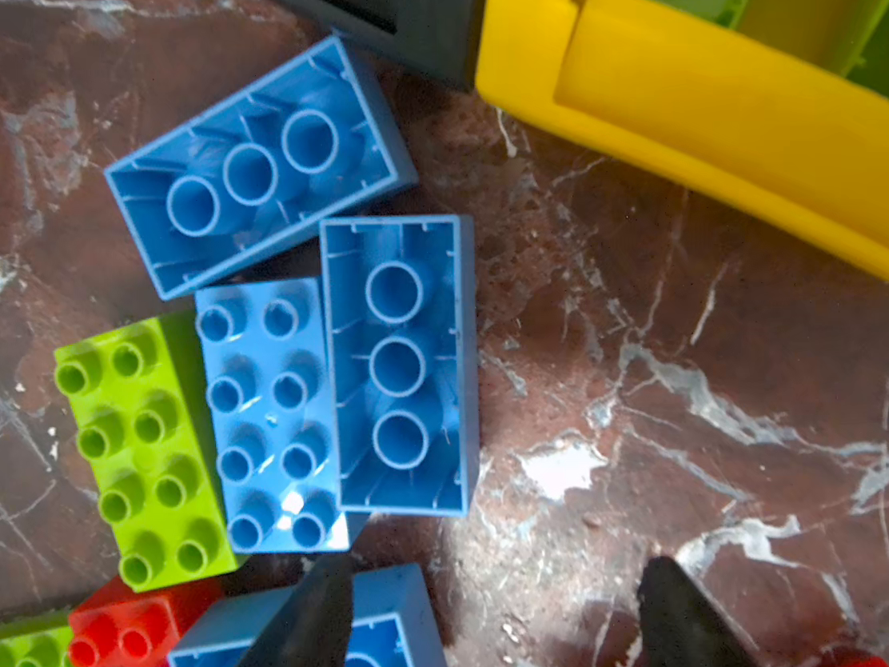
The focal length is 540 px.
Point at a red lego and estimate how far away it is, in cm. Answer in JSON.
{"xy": [127, 629], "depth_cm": 14.1}
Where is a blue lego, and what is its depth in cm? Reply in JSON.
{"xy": [293, 153], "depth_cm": 12.2}
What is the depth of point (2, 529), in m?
0.169
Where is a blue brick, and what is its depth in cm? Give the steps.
Pixel: (255, 322)
Opposite edges: (256, 284), (302, 551)
Span in the image = √((302 − 256)² + (551 − 284)²) = 271 px
Actual span ≈ 6.1 cm
Distance = focal length × actual span ÷ span in the image = 540 × 6.1 ÷ 271 = 12.2 cm
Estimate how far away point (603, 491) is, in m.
0.143
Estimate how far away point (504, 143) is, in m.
0.136
